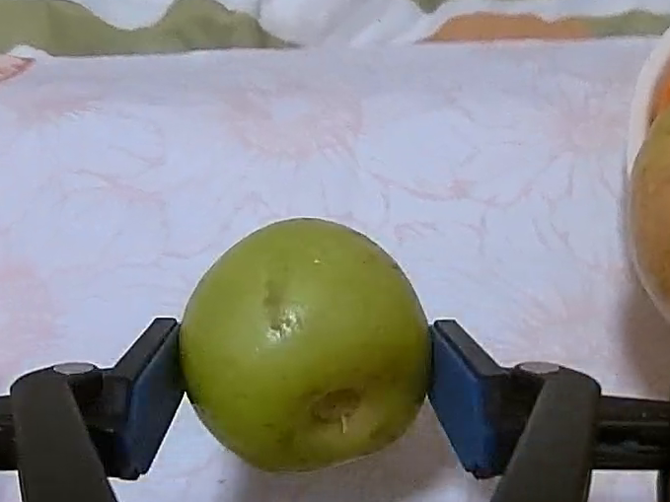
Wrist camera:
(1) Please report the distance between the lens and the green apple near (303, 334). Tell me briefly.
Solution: The camera is separated from the green apple near (303, 334) by 4.6 in.
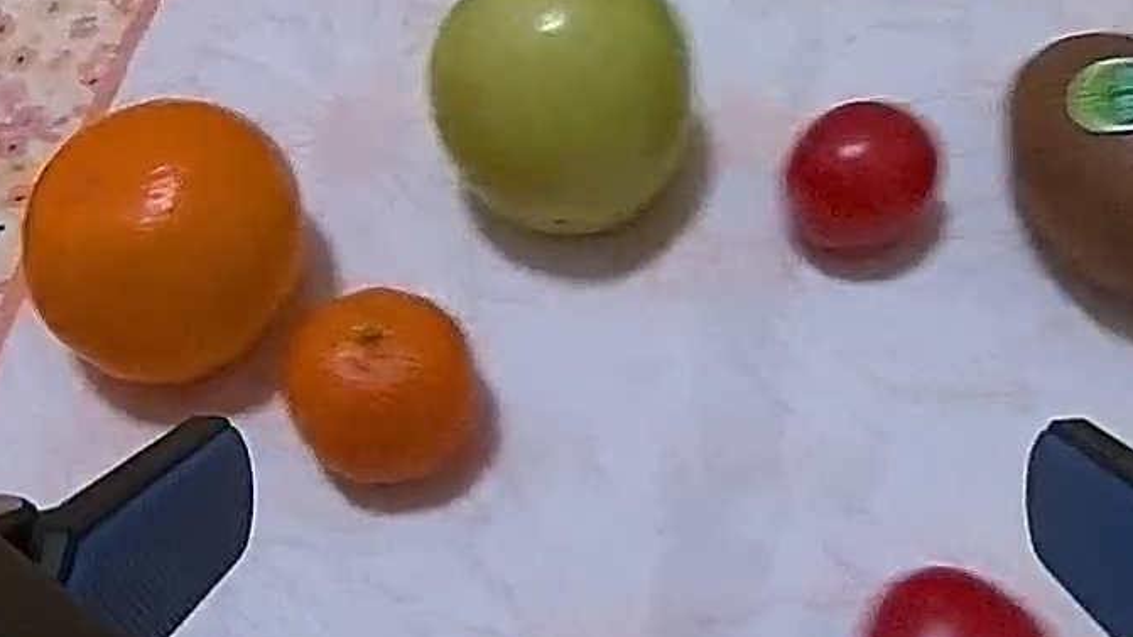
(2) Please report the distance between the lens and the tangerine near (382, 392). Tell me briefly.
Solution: The camera is separated from the tangerine near (382, 392) by 8.4 in.
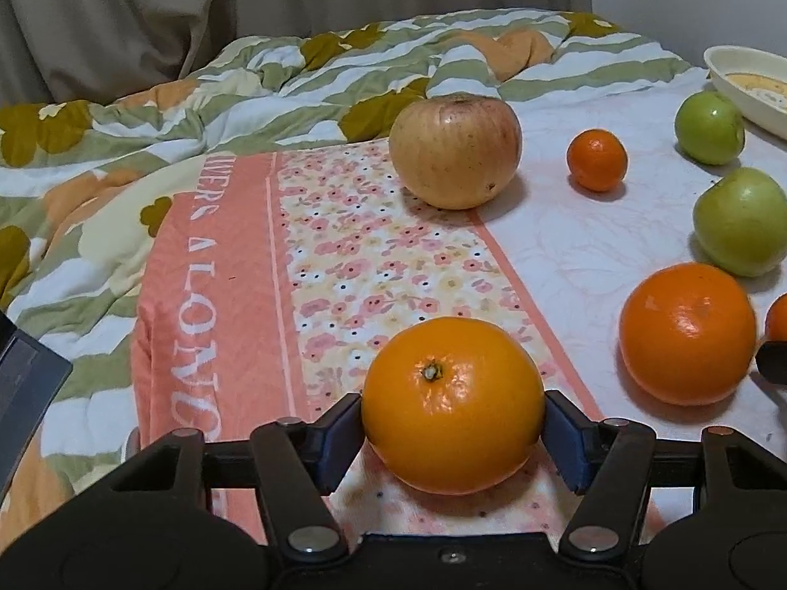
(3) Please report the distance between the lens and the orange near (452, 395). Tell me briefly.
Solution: The camera is separated from the orange near (452, 395) by 5.0 in.
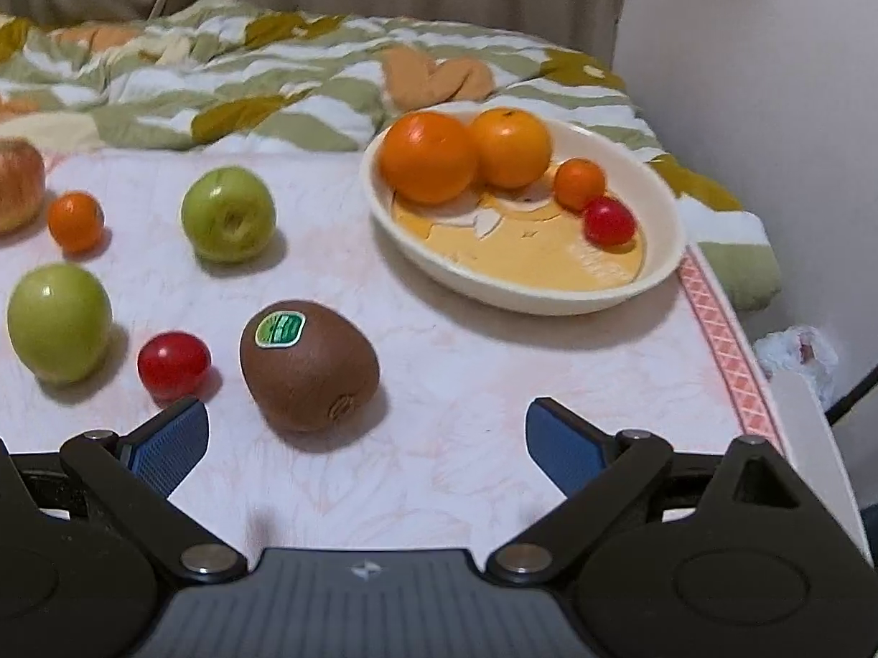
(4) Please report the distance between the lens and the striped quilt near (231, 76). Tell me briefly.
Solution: The camera is separated from the striped quilt near (231, 76) by 37.2 in.
